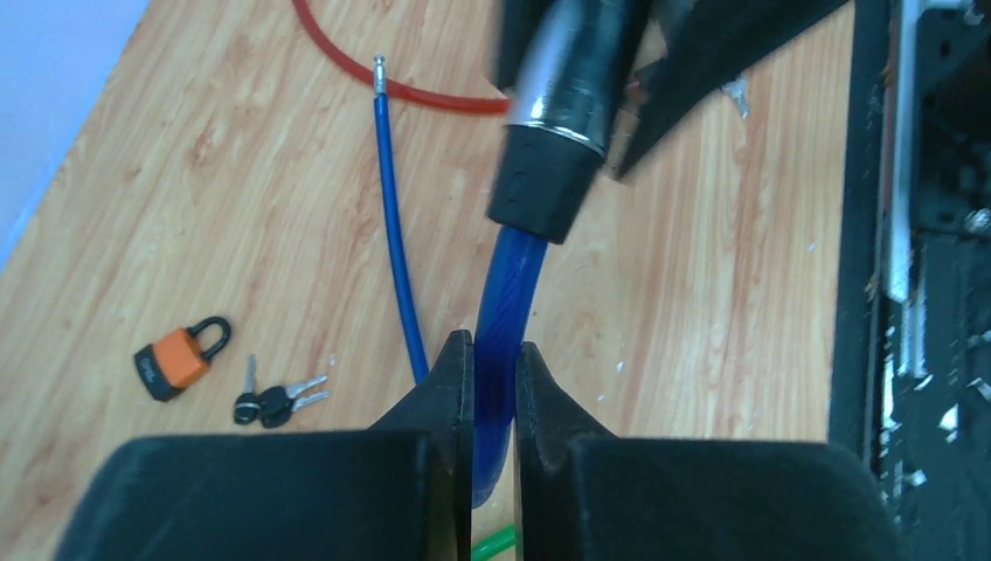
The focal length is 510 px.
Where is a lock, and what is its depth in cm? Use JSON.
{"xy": [170, 361], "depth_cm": 38.9}
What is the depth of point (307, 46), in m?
0.498
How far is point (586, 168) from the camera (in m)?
0.107
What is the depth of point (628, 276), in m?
0.378
